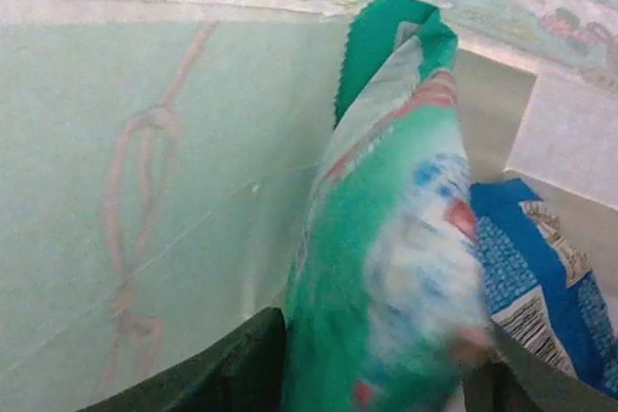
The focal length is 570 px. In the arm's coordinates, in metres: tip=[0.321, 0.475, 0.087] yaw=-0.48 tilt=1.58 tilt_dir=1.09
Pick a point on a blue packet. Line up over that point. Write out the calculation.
Blue packet: pixel (545, 299)
Going straight down, the gripper lands at: (383, 316)
Gap right in the picture ≈ 0.058 m
Gap up in the picture ≈ 0.029 m
Picture right, in the arm's axes = (cos(yaw), sin(yaw)) = (cos(-0.48), sin(-0.48)) = (0.887, -0.462)
Picture up, in the arm's axes = (-sin(yaw), cos(yaw)) = (0.462, 0.887)
Move = gap right × picture right + gap up × picture up = 0.058 × (0.887, -0.462) + 0.029 × (0.462, 0.887) = (0.065, -0.001) m
Goal = tip + move = (0.321, 0.475) + (0.065, -0.001) = (0.386, 0.474) m
Length of the move = √(0.065² + (-0.001)²) = 0.065 m
Already lined up (within 0.02 m)? 0.065 ≥ 0.02, so no
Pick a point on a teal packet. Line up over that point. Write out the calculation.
Teal packet: pixel (386, 306)
Going straight down, the gripper lands at: (383, 316)
Gap right in the picture ≈ -0.002 m
Gap up in the picture ≈ -0.022 m
Picture right, in the arm's axes = (cos(yaw), sin(yaw)) = (cos(-0.48), sin(-0.48)) = (0.887, -0.462)
Picture up, in the arm's axes = (-sin(yaw), cos(yaw)) = (0.462, 0.887)
Move = gap right × picture right + gap up × picture up = -0.002 × (0.887, -0.462) + (-0.022) × (0.462, 0.887) = (-0.012, -0.019) m
Goal = tip + move = (0.321, 0.475) + (-0.012, -0.019) = (0.309, 0.456) m
Length of the move = √((-0.012)² + (-0.019)²) = 0.022 m
Already lined up (within 0.02 m)? 0.022 ≥ 0.02, so no
